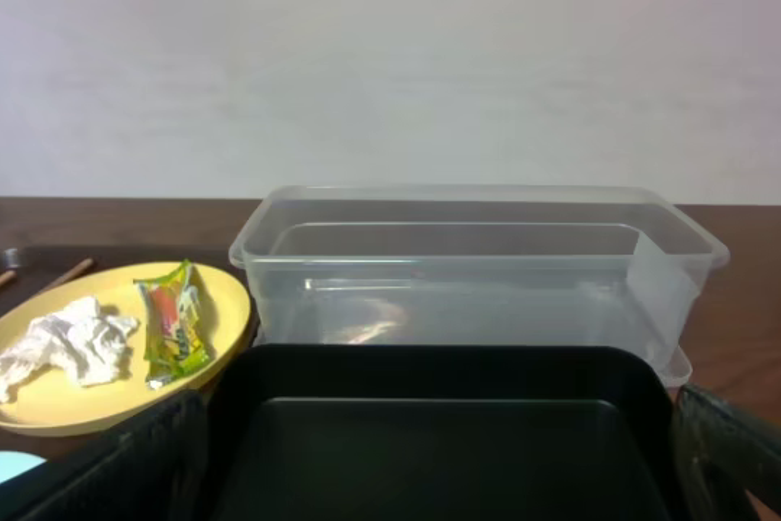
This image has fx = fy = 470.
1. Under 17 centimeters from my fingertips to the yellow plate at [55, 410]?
No
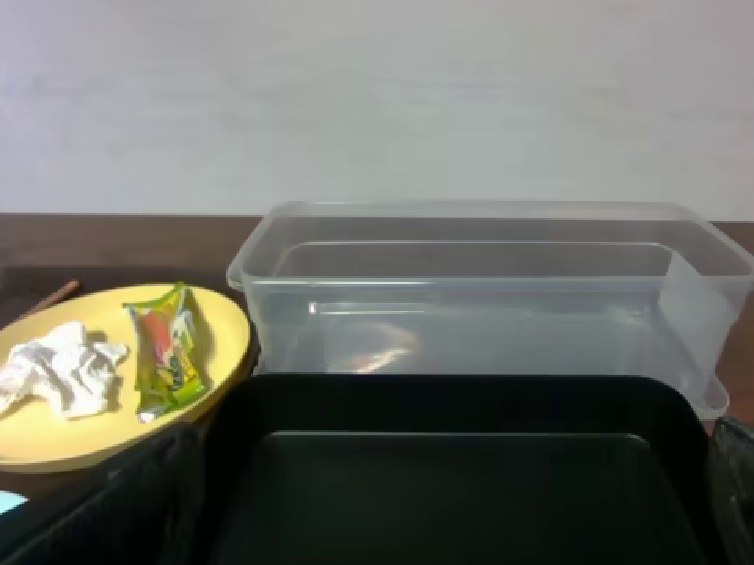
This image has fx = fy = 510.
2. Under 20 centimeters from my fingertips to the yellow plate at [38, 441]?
No
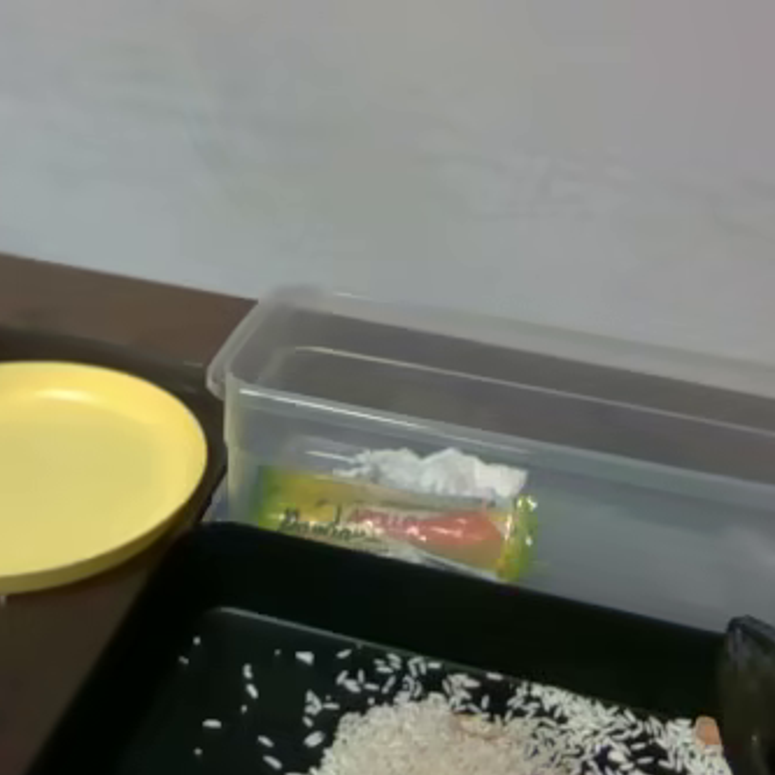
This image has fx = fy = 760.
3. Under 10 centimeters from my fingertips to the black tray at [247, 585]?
No
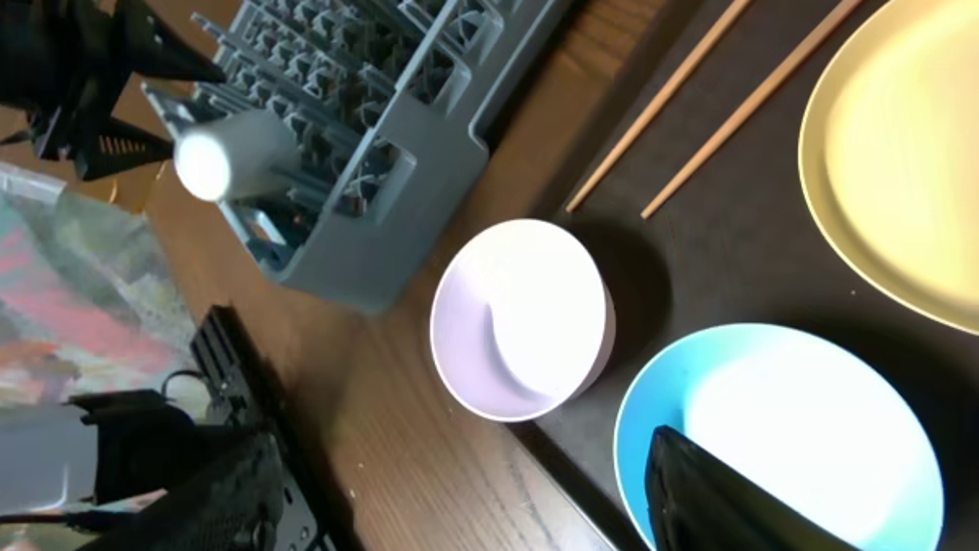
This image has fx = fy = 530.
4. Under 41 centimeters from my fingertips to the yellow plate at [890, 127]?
Yes
